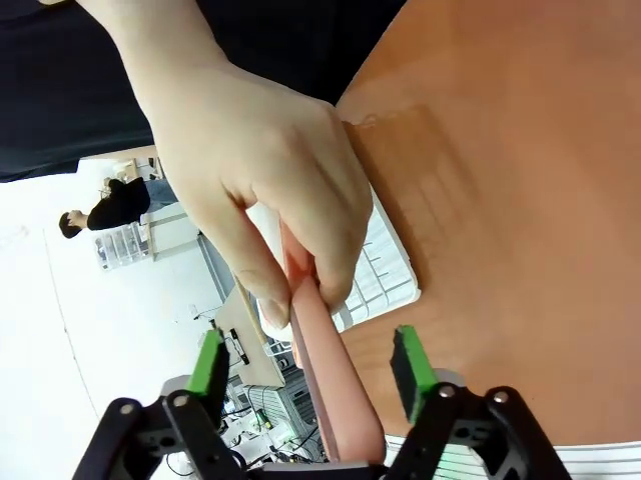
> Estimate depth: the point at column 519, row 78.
300 millimeters.
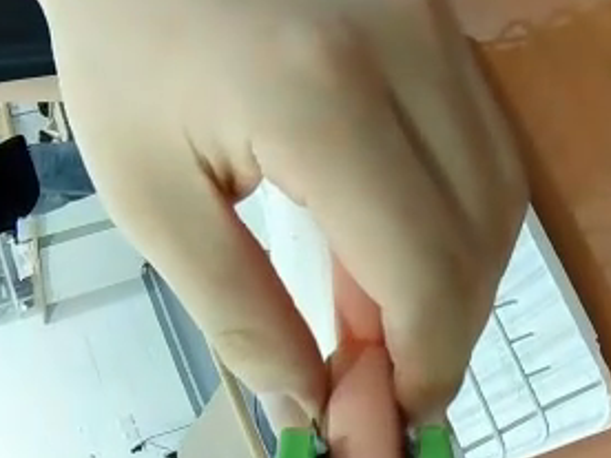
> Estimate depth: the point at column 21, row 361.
5322 millimeters.
